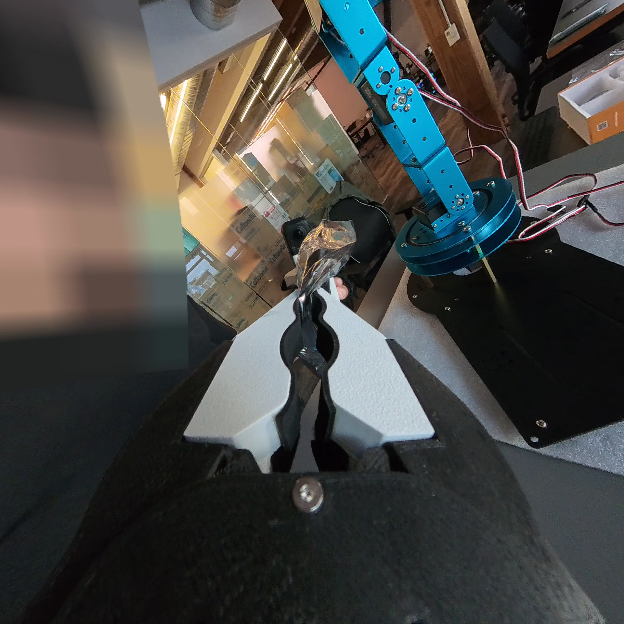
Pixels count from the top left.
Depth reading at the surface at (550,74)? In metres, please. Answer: 1.68 metres
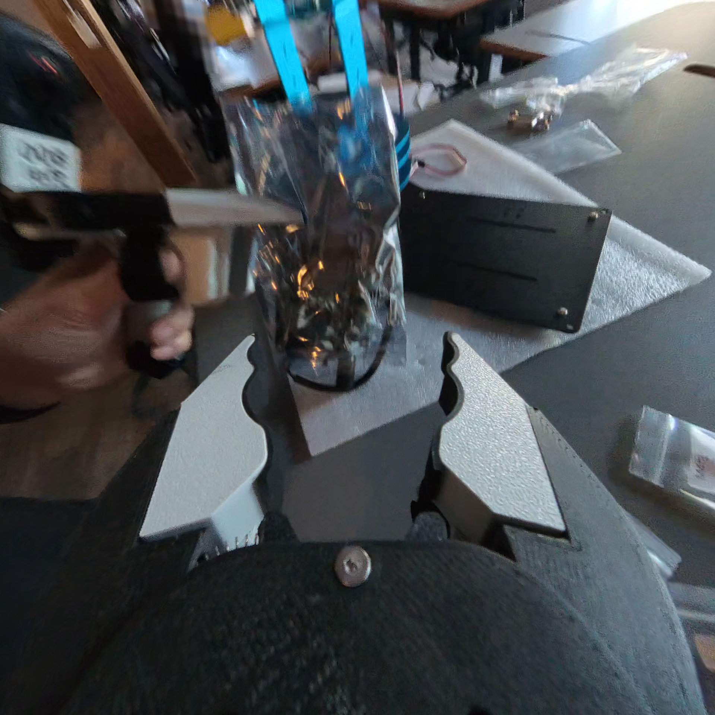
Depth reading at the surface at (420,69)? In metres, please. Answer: 2.91 metres
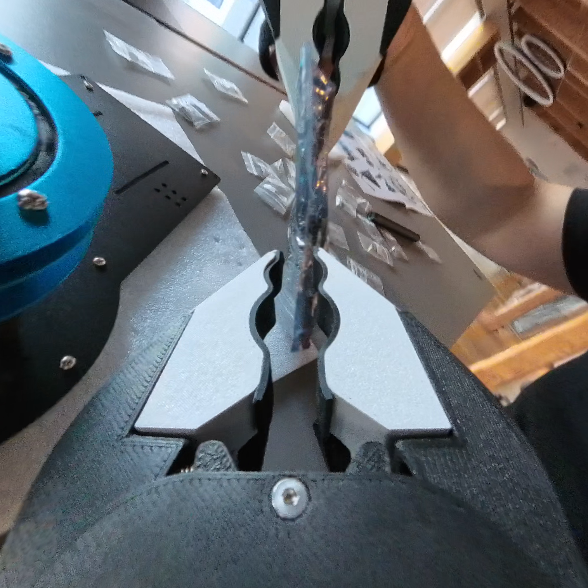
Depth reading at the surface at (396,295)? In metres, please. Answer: 0.40 metres
